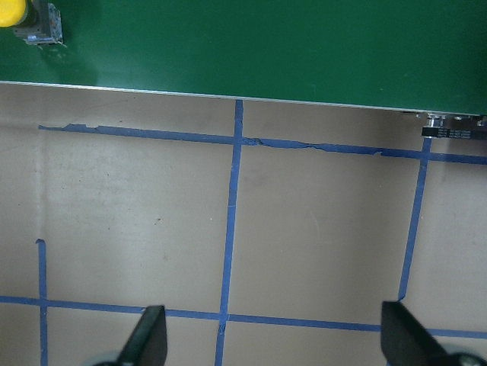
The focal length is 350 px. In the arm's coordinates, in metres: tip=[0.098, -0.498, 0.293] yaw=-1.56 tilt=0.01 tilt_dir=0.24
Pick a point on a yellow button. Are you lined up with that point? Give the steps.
Yellow button: pixel (16, 14)
Going straight down, the gripper lands at: (255, 205)
Gap right in the image ≈ -0.204 m
Gap up in the image ≈ 0.193 m
Image right, in the arm's axes = (cos(yaw), sin(yaw)) = (cos(-1.56), sin(-1.56)) = (0.011, -1.000)
Image up, in the arm's axes = (-sin(yaw), cos(yaw)) = (1.000, 0.011)
Move = gap right · image right + gap up · image up = -0.204 · (0.011, -1.000) + 0.193 · (1.000, 0.011) = (0.191, 0.206) m
Goal = tip + move = (0.098, -0.498) + (0.191, 0.206) = (0.289, -0.292) m
Length of the move = √(0.191² + 0.206²) = 0.281 m
Lined up (within 0.02 m)? 0.281 ≥ 0.02, so no
